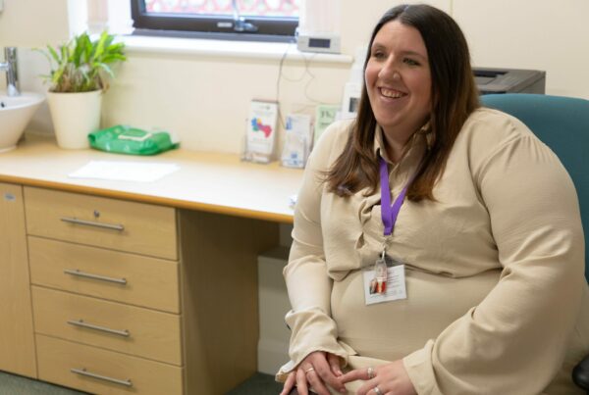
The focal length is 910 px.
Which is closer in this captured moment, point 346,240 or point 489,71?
point 346,240

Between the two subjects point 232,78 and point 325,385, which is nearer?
point 325,385

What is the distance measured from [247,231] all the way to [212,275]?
230mm

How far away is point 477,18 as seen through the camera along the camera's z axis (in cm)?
261

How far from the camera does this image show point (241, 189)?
8.74ft

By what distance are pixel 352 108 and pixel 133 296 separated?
0.88m

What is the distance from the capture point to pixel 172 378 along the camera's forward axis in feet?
8.97

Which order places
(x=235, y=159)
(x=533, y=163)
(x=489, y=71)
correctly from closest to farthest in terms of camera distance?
(x=533, y=163) → (x=489, y=71) → (x=235, y=159)

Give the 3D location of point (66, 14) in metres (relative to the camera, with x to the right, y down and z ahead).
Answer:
(-0.84, -0.68, 3.34)

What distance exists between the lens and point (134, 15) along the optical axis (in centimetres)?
347

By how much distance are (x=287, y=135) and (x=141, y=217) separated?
0.57m

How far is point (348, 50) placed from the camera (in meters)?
2.87

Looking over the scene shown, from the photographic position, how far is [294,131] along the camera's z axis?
292 centimetres

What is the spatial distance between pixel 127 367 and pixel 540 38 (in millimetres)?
1573

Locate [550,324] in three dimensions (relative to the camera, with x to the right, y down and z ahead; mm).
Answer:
(463, 231, 1638)

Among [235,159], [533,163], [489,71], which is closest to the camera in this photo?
[533,163]

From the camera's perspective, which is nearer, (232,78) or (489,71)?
(489,71)

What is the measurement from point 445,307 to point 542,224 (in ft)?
0.83

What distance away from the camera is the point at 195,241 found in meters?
2.69

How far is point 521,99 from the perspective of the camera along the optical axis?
6.28 feet

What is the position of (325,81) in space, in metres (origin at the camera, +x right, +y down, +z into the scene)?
(0.10, -0.37, 2.92)

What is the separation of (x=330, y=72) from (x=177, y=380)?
3.54ft

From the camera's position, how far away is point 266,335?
310cm
